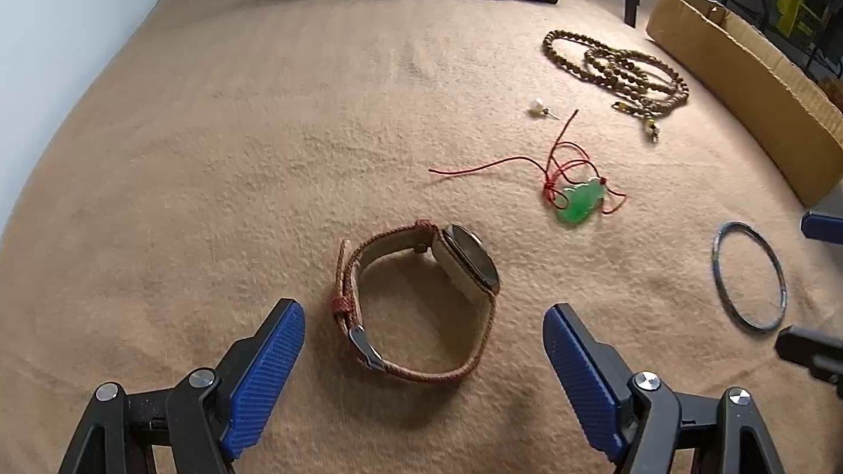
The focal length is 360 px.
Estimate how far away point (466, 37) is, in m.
0.26
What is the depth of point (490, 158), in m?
0.18
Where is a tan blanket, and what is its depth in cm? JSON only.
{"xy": [273, 116], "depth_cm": 19.8}
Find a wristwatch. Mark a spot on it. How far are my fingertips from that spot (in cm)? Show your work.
Where the fingertips would meet: at (419, 305), depth ≈ 13.1 cm
Wristwatch: at (456, 249), depth ≈ 12.9 cm
Forward = object depth − fingertip depth = 12.9 − 13.1 = -0.2 cm
Right of the fingertips ≈ 1.3 cm
Down from the fingertips ≈ -2.1 cm
Total distance = √(forward² + right² + down²) = √((-0.2)² + 1.3² + (-2.1)²) = 2.5 cm
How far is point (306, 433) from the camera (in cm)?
10.5
